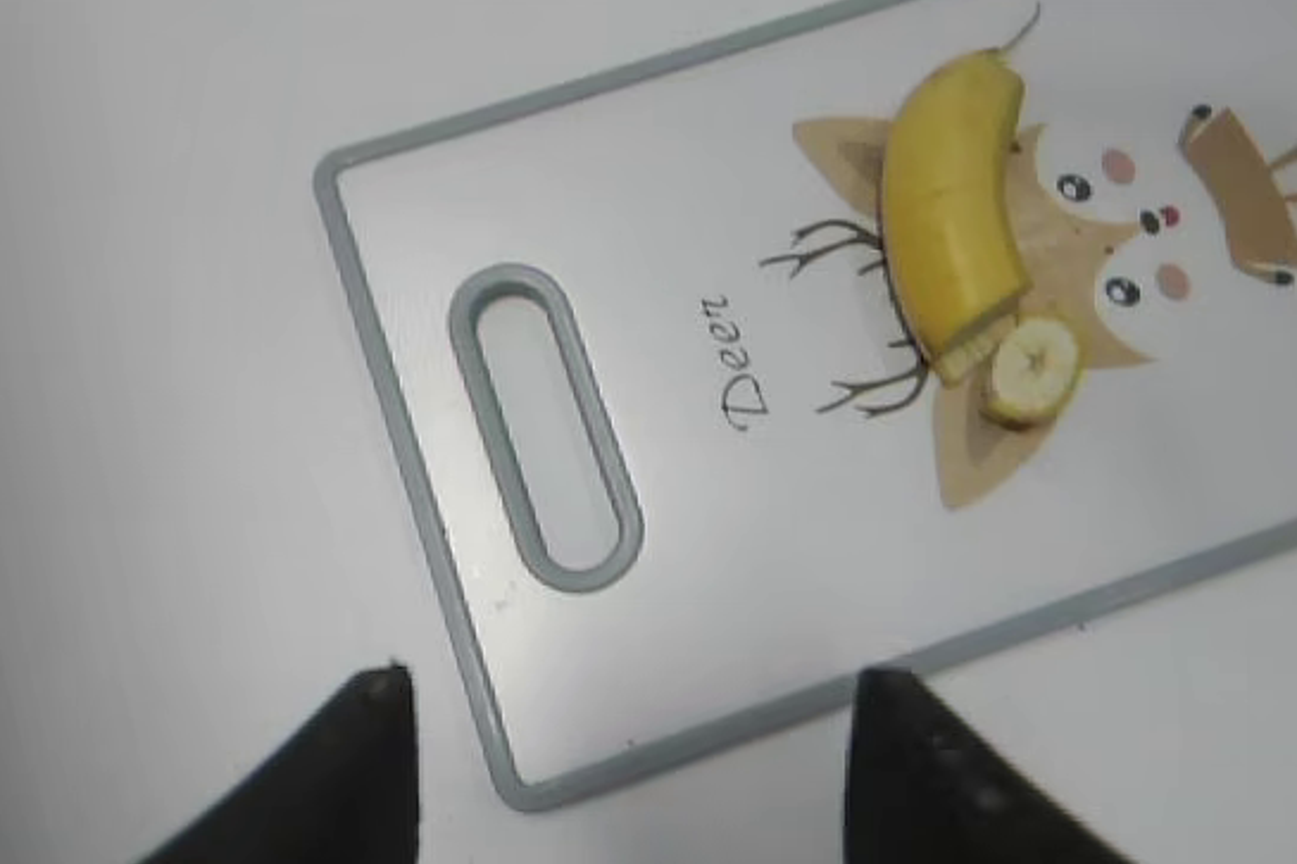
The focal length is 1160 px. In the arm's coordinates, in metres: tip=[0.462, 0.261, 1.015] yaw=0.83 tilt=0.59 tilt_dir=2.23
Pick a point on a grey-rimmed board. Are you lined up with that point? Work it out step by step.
Grey-rimmed board: at (429, 410)
Going straight down, the gripper lands at: (537, 734)
Offset right in the picture: about -0.035 m
Offset up in the picture: about 0.098 m
Picture right, in the arm's axes = (cos(yaw), sin(yaw)) = (cos(0.83), sin(0.83)) = (0.675, 0.738)
Picture up, in the arm's axes = (-sin(yaw), cos(yaw)) = (-0.738, 0.675)
Move = offset right * picture right + offset up * picture up = -0.035 * (0.675, 0.738) + 0.098 * (-0.738, 0.675) = (-0.096, 0.040) m
New position = tip + move = (0.462, 0.261) + (-0.096, 0.040) = (0.366, 0.301) m
Distance to move = sqrt((-0.096)^2 + 0.040^2) = 0.104 m
Lined up (within 0.02 m)? 0.104 >= 0.02, so no
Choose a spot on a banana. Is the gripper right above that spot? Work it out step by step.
Banana: at (953, 255)
Going straight down, the gripper lands at: (537, 734)
Offset right in the picture: about 0.117 m
Offset up in the picture: about 0.138 m
Picture right, in the arm's axes = (cos(yaw), sin(yaw)) = (cos(0.83), sin(0.83)) = (0.675, 0.738)
Picture up, in the arm's axes = (-sin(yaw), cos(yaw)) = (-0.738, 0.675)
Move = offset right * picture right + offset up * picture up = 0.117 * (0.675, 0.738) + 0.138 * (-0.738, 0.675) = (-0.023, 0.179) m
New position = tip + move = (0.462, 0.261) + (-0.023, 0.179) = (0.439, 0.440) m
Distance to move = sqrt((-0.023)^2 + 0.179^2) = 0.180 m
Lined up (within 0.02 m)? 0.180 >= 0.02, so no
